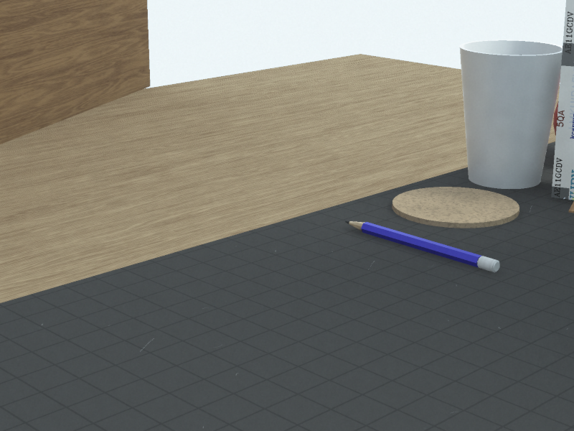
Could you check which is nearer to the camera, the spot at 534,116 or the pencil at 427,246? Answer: The pencil at 427,246 is closest.
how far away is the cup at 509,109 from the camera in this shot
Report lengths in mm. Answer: Around 886 mm.
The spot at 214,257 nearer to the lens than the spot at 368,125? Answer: yes
